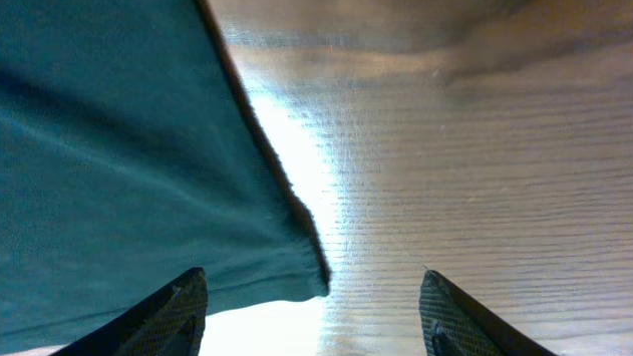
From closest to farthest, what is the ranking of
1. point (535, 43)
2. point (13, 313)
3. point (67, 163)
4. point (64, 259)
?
point (535, 43)
point (67, 163)
point (64, 259)
point (13, 313)

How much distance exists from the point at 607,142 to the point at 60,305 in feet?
1.02

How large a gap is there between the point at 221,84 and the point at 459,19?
0.10 m

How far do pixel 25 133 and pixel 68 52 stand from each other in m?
0.05

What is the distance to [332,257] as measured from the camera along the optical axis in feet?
0.59

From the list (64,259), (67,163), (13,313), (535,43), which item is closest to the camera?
(535,43)

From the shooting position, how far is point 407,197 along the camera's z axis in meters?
0.16

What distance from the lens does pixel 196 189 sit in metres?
0.16

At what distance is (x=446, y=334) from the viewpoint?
7.8cm

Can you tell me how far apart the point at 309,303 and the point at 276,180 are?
87mm

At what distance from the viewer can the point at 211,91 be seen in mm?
136

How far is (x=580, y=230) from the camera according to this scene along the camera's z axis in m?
0.17

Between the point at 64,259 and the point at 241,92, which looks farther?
the point at 64,259

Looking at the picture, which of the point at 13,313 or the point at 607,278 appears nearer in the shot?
the point at 607,278

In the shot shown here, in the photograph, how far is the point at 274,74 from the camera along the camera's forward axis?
0.13 meters

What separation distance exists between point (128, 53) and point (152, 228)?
0.09m

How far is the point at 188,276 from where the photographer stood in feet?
0.28

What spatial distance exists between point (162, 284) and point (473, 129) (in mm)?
189

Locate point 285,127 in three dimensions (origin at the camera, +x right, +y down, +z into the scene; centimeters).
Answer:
(-1.4, -2.2, 14.3)

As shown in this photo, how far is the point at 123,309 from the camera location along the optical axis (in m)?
0.20

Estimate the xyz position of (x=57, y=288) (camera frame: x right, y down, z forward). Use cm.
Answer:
(-15.8, 6.7, 19.5)

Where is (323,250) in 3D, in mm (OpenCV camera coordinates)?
(4, 39, 177)

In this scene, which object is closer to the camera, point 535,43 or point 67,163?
point 535,43
